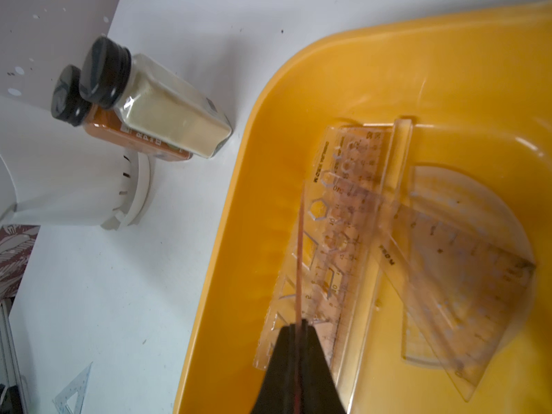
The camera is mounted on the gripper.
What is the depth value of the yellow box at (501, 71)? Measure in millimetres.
Approx. 90 mm.
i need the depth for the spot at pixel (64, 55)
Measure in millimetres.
Approx. 478 mm.
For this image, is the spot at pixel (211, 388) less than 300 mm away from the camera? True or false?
True.
